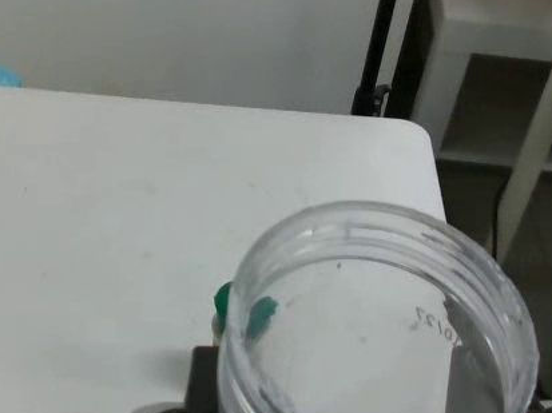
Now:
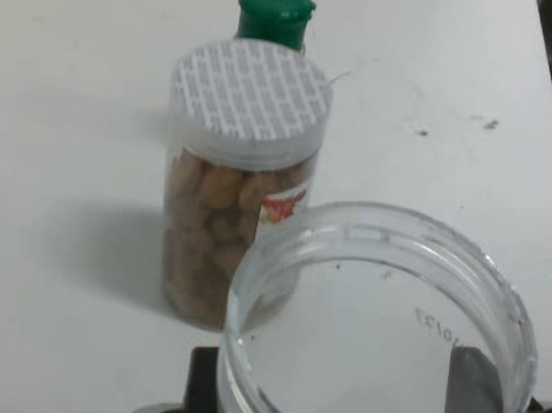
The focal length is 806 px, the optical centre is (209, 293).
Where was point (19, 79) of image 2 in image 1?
[41, 338]
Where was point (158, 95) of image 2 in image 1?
[152, 337]
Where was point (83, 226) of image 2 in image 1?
out of view
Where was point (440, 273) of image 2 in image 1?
moved
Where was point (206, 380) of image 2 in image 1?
on the gripper
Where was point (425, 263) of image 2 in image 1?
moved
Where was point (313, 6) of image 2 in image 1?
[271, 303]
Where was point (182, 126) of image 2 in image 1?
out of view
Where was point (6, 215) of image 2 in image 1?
out of view
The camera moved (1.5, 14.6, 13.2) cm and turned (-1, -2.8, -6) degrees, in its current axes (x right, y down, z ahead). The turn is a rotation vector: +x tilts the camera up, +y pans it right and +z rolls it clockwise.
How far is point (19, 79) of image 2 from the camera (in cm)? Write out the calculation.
In image 1: (41, 338)
Lens distortion: small
Without the rotation = (41, 338) rotated by (1, 2.8, 6) degrees = (79, 308)
Shift in y = 308 - 79 = 229 px
Pixels from centre = 308 - 293 = 15 px
Depth = (focal length * move down - pixels from centre * move ahead) / shift = (806 * 14.6 - 15 * 13.2) / 229 = (11767.6 - 198) / 229 = 11569.6 / 229 = 50.5 cm
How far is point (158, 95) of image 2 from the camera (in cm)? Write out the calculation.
In image 1: (152, 337)
Lens distortion: small
Without the rotation = (152, 337) rotated by (1, 2.8, 6) degrees = (188, 319)
Shift in y = 319 - 95 = 224 px
Pixels from centre = 319 - 293 = 26 px
Depth = (focal length * move down - pixels from centre * move ahead) / shift = (806 * 14.6 - 26 * 13.2) / 224 = (11767.6 - 343.2) / 224 = 11424.4 / 224 = 51.0 cm
